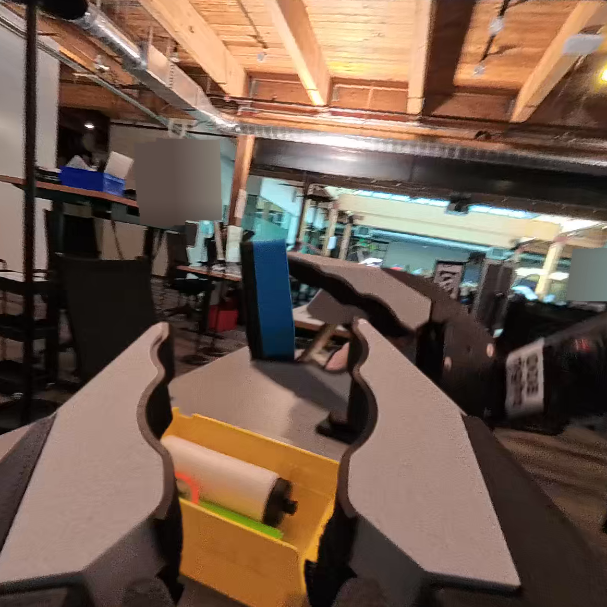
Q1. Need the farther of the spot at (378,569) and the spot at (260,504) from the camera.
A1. spot at (260,504)

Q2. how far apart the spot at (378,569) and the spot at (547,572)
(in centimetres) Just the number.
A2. 2.4

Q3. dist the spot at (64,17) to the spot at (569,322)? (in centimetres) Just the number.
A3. 253.9

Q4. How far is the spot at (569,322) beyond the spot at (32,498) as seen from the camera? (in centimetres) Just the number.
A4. 189.1

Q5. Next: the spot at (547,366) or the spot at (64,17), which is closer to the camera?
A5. spot at (547,366)

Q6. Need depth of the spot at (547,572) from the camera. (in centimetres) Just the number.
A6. 6.1

